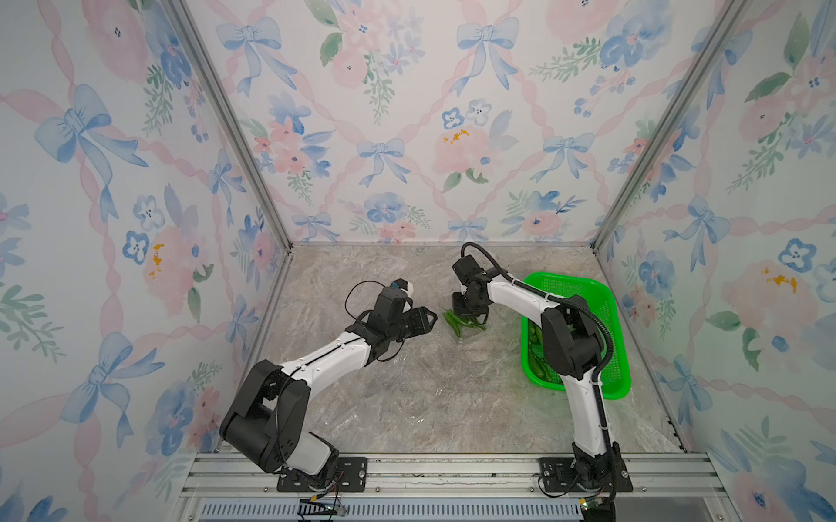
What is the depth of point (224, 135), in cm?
89.3
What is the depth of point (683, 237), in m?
0.861
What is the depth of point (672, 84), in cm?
83.3
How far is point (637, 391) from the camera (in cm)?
89.3
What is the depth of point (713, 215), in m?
0.773
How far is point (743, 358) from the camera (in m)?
0.688
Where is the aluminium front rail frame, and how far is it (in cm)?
(391, 479), 76.4 cm
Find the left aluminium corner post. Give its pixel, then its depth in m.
(197, 35), 0.740 m
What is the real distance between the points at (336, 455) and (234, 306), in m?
0.534
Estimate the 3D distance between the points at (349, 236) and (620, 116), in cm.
93.9
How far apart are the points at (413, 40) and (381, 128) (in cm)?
22.9
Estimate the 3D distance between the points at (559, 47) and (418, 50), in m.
0.339
